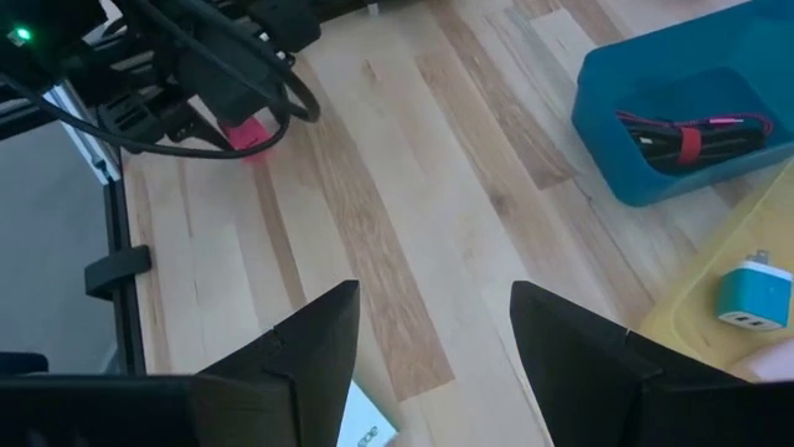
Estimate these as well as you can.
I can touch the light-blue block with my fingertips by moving 0.231 m right, 0.085 m down and 0.140 m forward.
